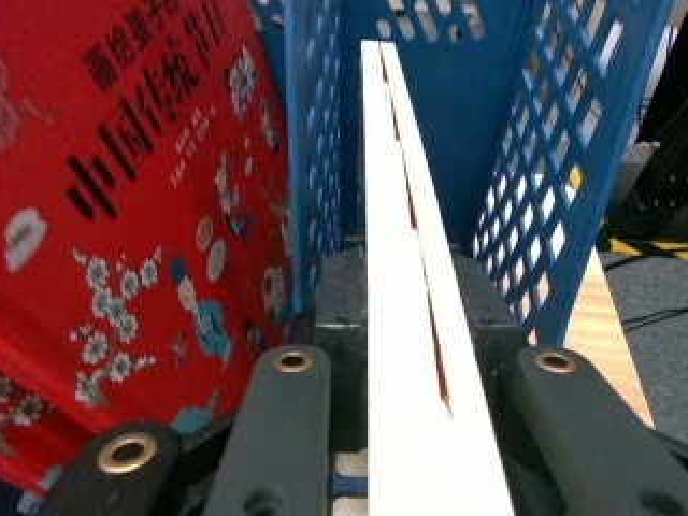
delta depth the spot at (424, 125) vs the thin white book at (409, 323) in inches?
6.8
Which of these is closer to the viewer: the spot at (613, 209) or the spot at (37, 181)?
spot at (37, 181)
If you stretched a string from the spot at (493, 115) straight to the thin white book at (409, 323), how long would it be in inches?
7.6
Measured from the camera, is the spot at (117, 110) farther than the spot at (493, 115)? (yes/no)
no
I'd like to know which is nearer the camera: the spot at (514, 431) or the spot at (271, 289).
spot at (514, 431)
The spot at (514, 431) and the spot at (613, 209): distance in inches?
51.0
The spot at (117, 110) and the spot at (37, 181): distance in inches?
1.3
